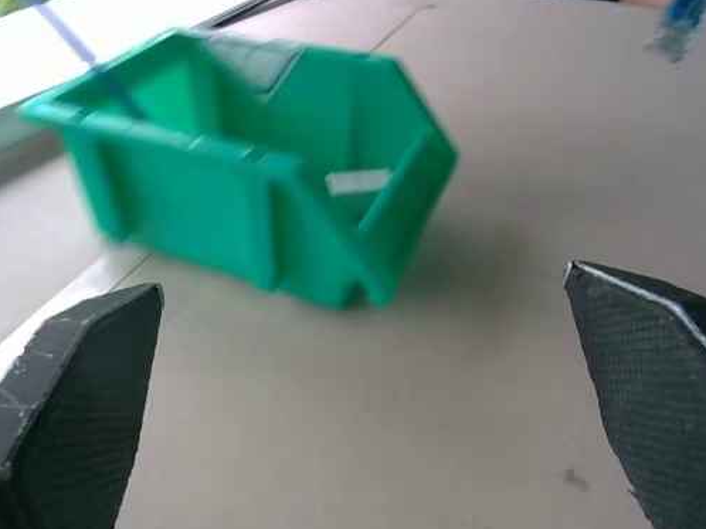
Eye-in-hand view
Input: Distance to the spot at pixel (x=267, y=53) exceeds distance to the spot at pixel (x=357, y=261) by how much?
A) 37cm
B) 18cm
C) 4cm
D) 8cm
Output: D) 8cm
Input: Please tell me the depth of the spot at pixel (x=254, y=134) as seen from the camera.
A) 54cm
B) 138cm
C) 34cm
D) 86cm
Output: C) 34cm
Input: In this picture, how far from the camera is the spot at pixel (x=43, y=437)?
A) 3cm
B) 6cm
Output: B) 6cm
